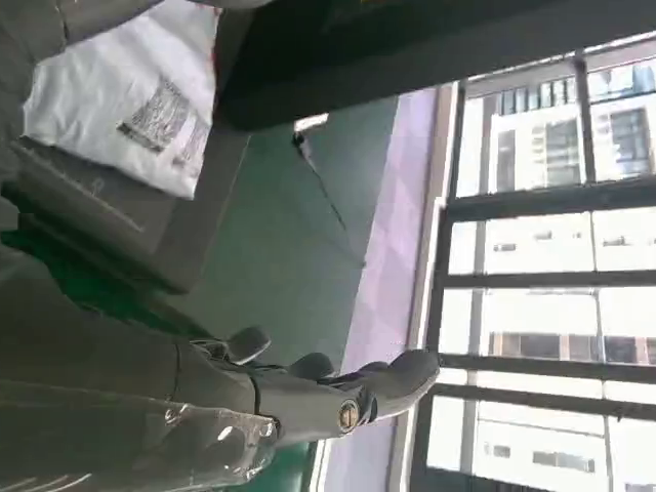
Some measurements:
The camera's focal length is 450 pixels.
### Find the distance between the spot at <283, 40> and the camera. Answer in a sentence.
I'd say 1.0 feet.

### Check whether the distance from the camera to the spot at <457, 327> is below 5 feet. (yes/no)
no

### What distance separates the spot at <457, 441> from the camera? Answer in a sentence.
The camera is 6.6 feet from the spot at <457, 441>.

